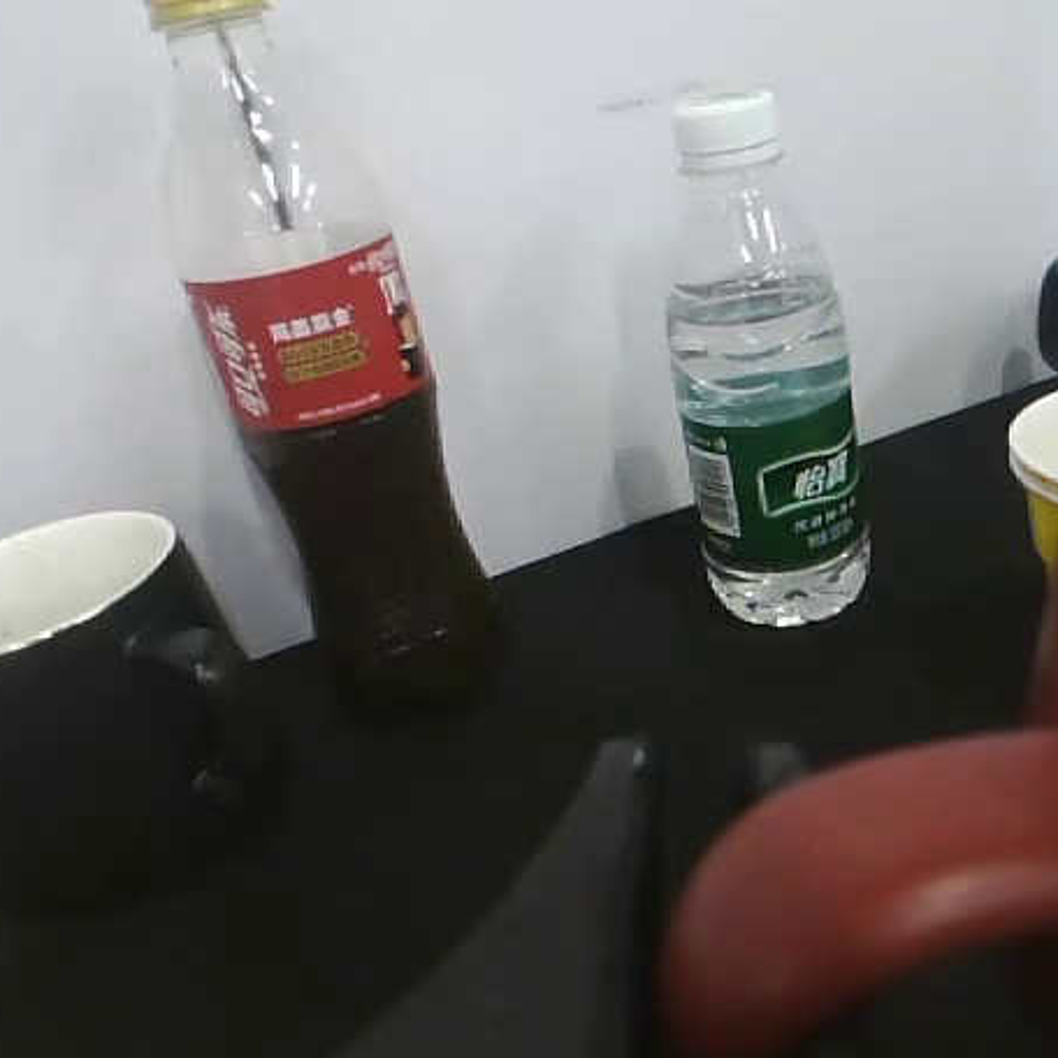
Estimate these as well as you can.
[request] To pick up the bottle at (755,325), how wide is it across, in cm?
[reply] 6 centimetres.
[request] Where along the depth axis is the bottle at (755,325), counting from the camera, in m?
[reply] 0.36 metres.
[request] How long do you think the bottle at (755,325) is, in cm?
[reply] 17 centimetres.
